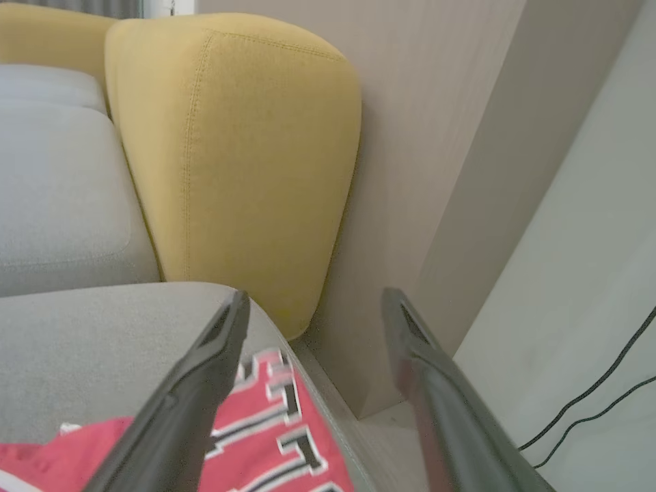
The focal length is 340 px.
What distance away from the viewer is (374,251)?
1.950 ft

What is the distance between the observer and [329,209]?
602mm

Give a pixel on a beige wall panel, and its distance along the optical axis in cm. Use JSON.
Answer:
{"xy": [440, 137], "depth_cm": 46.5}

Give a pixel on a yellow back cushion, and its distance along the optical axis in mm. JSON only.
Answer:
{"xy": [235, 149], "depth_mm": 467}

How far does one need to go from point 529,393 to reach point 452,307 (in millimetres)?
235

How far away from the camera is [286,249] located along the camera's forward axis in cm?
59.4

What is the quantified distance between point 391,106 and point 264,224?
26.3cm

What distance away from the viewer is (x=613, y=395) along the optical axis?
1.761 ft

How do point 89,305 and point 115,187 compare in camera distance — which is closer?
point 89,305

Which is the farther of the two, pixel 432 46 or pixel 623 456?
pixel 623 456

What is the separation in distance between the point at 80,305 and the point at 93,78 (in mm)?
2257

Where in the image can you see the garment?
[276, 436]

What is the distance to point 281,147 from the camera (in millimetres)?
498

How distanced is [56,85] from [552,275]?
75.18 inches

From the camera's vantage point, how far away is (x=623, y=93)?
49.7 cm

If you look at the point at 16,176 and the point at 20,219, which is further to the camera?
the point at 16,176

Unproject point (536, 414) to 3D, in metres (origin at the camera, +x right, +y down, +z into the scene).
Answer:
(0.404, 0.325, 0.637)

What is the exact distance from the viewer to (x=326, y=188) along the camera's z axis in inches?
22.61

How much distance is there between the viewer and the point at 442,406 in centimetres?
6.9

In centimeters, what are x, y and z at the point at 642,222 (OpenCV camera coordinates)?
(45.0, -3.4, 49.3)
